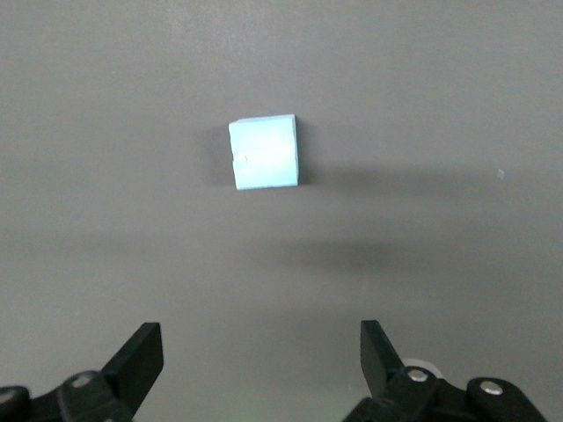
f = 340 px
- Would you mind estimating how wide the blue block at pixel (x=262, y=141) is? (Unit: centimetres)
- 6cm
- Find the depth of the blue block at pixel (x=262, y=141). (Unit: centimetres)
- 32cm
